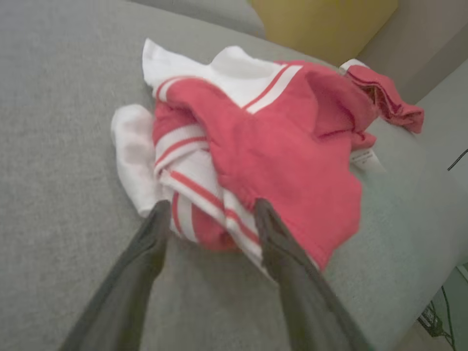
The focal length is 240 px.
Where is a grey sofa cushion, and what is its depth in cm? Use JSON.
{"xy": [21, 72], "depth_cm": 14.5}
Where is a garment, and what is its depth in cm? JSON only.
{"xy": [253, 133], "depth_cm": 11.4}
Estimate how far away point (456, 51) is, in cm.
58.1
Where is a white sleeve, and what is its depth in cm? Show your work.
Location: (131, 121)
Edge pixels: (130, 105), (142, 216)
Span in the image = √((142 - 130)² + (216 - 105)²) = 112 px
True span ≈ 6.2 cm
Distance = focal length · true span / span in the image = 240 · 6.2 / 112 = 13.3 cm
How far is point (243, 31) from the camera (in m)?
0.61
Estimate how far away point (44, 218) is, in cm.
10.8
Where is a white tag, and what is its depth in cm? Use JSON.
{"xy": [363, 157], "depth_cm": 24.7}
